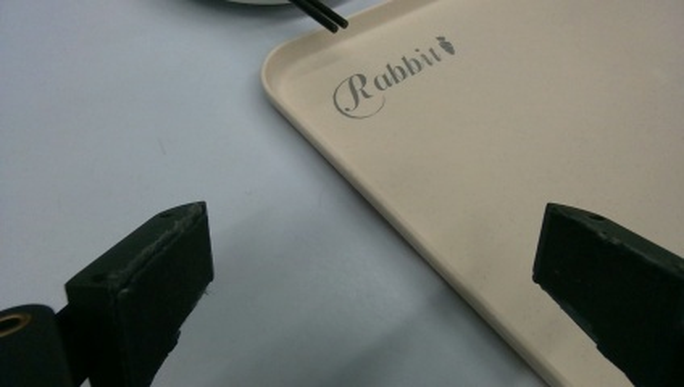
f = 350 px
Operator: Depth reading at point column 547, row 362?
Robot: The depth is 12.8 cm.
Operator: whether point column 399, row 58 is farther from the viewer than point column 242, row 300
Robot: Yes.
Operator: Along the viewing direction, how far away is point column 304, row 241?
Robot: 15.4 cm, roughly.
Operator: Determine the distance from point column 547, row 362 to point column 242, row 300.
Robot: My estimate is 11.8 cm.
